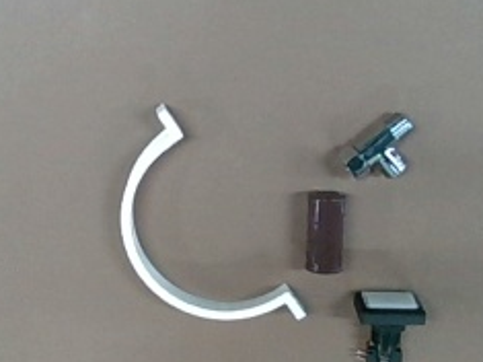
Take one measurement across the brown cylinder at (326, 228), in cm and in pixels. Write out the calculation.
Real size: about 6.3 cm
Edges: (326, 192), (326, 272)
Size in pixels = 272 - 192 = 80 px
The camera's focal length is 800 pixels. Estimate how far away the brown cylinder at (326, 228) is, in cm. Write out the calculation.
Depth = focal length * real size / size in pixels = 800 * 6.3 / 80 = 63.0 cm
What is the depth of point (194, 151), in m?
0.63
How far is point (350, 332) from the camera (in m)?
0.65
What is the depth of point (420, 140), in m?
0.62
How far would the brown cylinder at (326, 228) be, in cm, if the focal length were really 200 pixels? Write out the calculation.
Depth = focal length * real size / size in pixels = 200 * 6.3 / 80 = 15.8 cm
